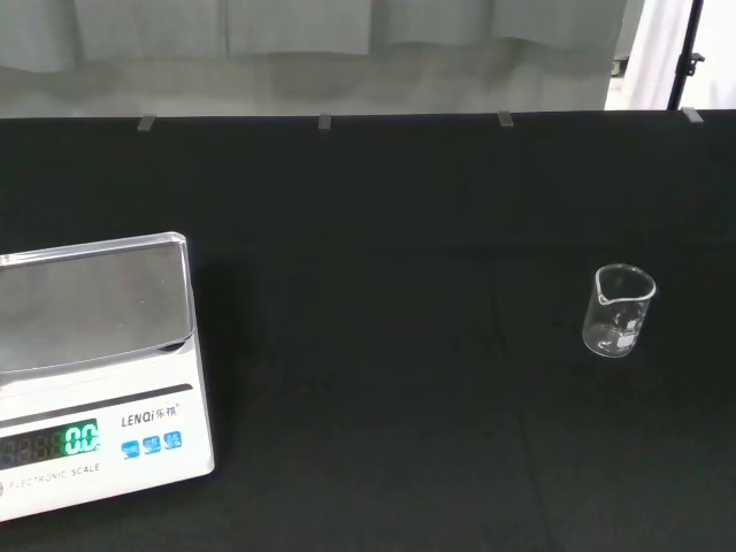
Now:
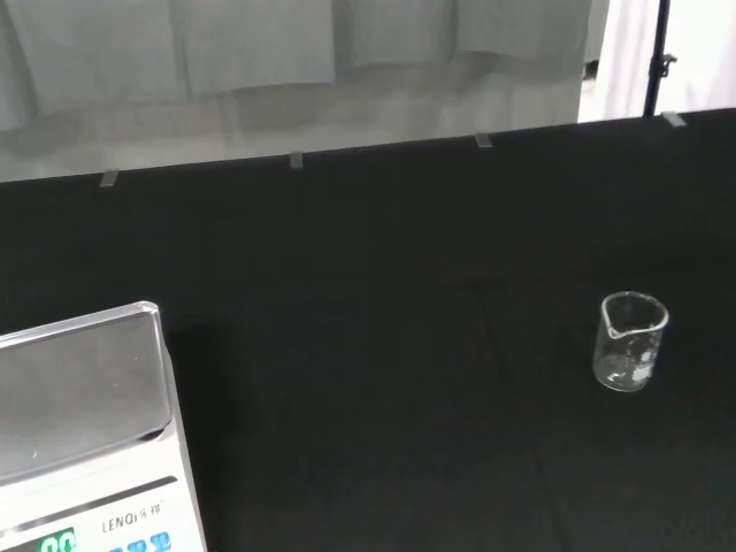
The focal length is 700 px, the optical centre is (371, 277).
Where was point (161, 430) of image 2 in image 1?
[181, 344]
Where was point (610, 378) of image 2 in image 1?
[597, 345]
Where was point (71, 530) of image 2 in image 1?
[94, 421]
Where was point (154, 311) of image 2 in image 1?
[182, 241]
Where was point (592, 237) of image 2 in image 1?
[598, 217]
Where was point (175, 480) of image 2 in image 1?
[190, 388]
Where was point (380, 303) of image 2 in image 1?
[390, 258]
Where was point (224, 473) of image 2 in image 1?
[233, 392]
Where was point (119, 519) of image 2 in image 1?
[137, 416]
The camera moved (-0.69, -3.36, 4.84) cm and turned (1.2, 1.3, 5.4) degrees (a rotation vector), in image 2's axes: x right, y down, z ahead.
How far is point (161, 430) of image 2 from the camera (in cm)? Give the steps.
Same point in image 1: (181, 344)
Lens distortion: small
Without the rotation = (181, 344) rotated by (-1.2, -1.3, -5.4) degrees = (171, 378)
Parallax in y = 378 - 430 = -52 px
Pixels from centre = 378 - 277 = 101 px
Depth = (focal length · move down - pixels from centre · move ahead) / parallax = (700 · (-3.36) - 101 · 4.84) / (-52) = (-2352 - 488.84) / (-52) = -2840.84 / (-52) = 54.6 cm
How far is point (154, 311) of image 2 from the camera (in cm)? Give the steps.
Same point in image 1: (182, 241)
Lens distortion: small
Without the rotation = (182, 241) rotated by (-1.2, -1.3, -5.4) degrees = (163, 274)
Parallax in y = 274 - 311 = -37 px
Pixels from centre = 274 - 277 = -3 px
Depth = (focal length · move down - pixels from centre · move ahead) / parallax = (700 · (-3.36) - (-3) · 4.84) / (-37) = (-2352 - (-14.52)) / (-37) = -2337.48 / (-37) = 63.2 cm
